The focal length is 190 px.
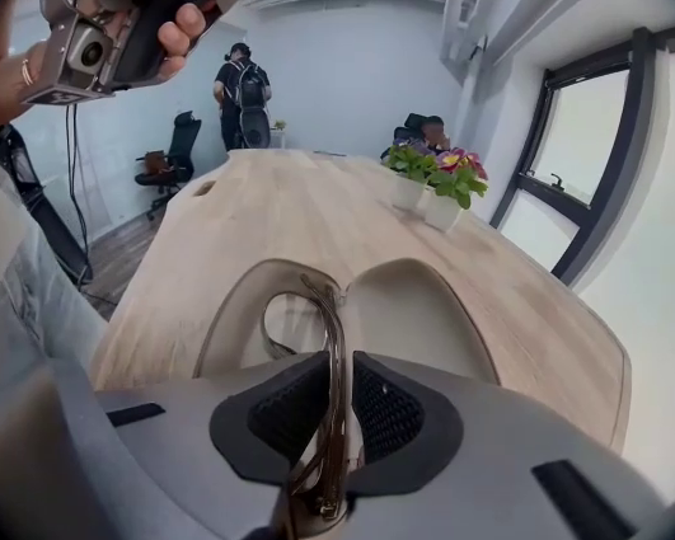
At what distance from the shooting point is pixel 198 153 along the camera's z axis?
199.6cm

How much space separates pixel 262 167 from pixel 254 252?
1.530ft

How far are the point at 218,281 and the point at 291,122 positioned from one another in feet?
10.385

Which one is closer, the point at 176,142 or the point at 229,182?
the point at 229,182

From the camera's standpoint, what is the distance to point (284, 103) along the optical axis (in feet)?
7.276

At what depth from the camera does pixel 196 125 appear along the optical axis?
1513 mm

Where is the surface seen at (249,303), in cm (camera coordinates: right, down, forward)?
(-7.7, 3.0, 16.0)

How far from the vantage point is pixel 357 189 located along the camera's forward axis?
1.490 ft

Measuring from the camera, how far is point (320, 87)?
1933 mm

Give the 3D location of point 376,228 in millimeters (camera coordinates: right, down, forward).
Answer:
(64, -67, 301)

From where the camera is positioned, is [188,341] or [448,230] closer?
[188,341]

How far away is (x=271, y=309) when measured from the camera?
0.166 meters

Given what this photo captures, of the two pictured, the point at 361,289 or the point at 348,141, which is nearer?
the point at 361,289

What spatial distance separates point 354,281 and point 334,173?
482 millimetres

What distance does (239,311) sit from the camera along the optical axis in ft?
0.495

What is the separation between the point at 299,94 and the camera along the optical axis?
2.079 meters

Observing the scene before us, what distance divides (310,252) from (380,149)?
8.420ft
